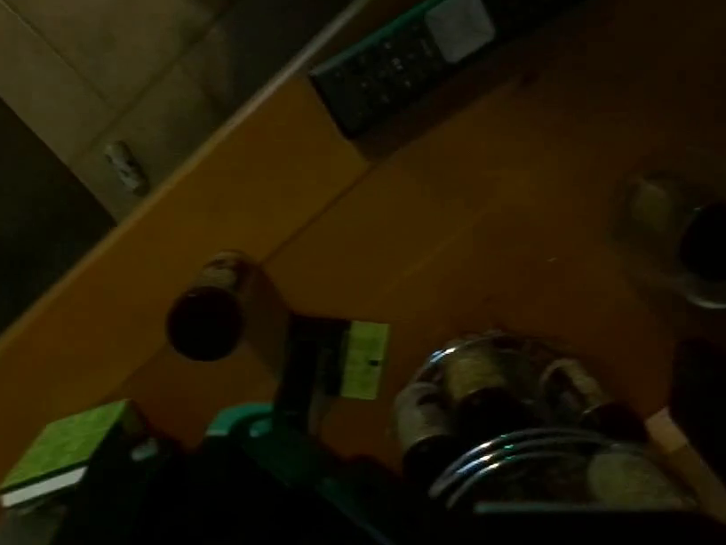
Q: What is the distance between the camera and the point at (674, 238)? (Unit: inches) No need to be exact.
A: 15
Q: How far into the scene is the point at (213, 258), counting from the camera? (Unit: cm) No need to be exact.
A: 47
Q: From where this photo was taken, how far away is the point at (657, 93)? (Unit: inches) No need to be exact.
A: 17
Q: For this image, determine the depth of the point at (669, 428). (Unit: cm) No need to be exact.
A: 51
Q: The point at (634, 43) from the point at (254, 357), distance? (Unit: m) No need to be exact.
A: 0.35
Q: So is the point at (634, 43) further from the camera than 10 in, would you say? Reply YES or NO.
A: YES
